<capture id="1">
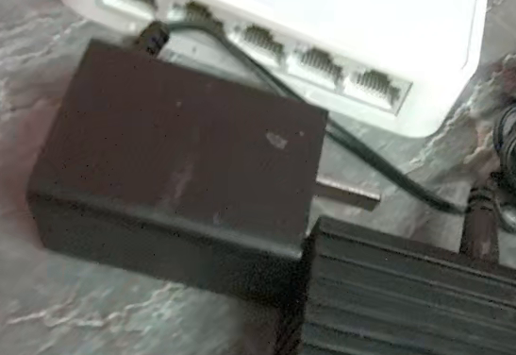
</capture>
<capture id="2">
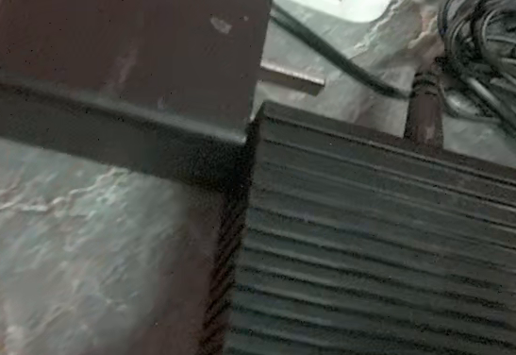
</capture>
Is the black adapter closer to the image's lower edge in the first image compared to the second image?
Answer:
Yes
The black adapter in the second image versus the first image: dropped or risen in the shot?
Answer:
Risen
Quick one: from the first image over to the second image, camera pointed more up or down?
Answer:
Down
